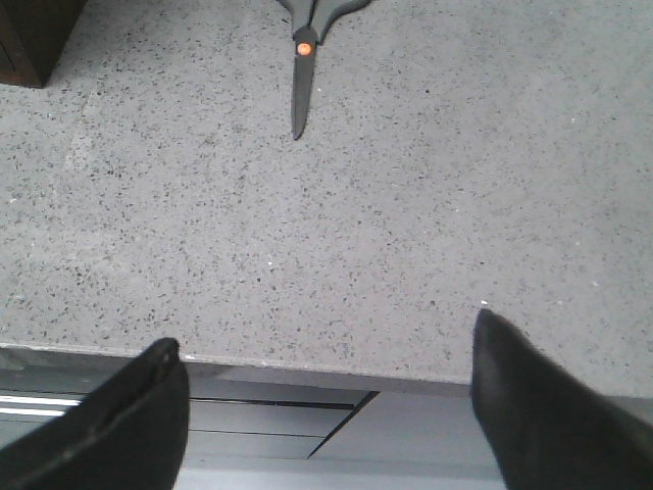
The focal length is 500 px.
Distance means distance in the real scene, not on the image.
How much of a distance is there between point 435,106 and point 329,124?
0.083 metres

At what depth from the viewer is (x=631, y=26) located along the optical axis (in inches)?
17.79

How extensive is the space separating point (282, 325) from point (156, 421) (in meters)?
0.187

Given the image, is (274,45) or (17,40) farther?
(274,45)

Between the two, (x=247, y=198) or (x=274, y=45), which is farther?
(x=274, y=45)

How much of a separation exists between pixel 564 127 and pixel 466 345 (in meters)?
0.198

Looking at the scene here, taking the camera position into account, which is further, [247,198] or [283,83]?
[283,83]

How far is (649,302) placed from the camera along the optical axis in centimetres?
31.7

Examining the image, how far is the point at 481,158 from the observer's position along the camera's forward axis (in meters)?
0.356

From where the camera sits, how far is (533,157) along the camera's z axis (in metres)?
0.362

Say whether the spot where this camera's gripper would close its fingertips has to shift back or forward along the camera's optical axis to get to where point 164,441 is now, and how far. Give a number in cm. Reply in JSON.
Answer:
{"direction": "back", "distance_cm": 1.8}

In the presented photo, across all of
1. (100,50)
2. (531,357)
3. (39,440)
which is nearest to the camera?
(39,440)

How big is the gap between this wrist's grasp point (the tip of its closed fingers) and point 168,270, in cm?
19.5

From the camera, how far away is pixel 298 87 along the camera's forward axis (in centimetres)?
36.4

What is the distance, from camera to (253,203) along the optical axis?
1.036ft

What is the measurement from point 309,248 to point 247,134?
9.4 cm

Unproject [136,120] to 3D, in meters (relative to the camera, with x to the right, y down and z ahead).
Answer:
(-0.124, -0.074, 0.334)

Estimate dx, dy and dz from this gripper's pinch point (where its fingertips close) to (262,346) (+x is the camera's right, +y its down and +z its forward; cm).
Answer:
(-3.6, 3.0, 15.7)

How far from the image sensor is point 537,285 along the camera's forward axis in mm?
313

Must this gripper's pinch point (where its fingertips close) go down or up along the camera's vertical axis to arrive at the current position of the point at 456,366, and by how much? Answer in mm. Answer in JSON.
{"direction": "down", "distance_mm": 43}

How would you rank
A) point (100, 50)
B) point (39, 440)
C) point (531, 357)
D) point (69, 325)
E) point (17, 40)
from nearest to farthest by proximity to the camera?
point (39, 440) → point (531, 357) → point (69, 325) → point (17, 40) → point (100, 50)

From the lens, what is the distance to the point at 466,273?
310 millimetres

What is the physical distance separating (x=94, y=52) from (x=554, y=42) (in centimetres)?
36.4

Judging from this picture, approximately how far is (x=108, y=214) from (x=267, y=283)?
0.339ft

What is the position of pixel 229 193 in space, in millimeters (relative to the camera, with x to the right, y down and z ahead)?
(-60, -25, 317)

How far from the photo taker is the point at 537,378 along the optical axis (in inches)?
3.49

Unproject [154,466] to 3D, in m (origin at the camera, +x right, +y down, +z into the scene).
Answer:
(-0.031, 0.043, 0.094)
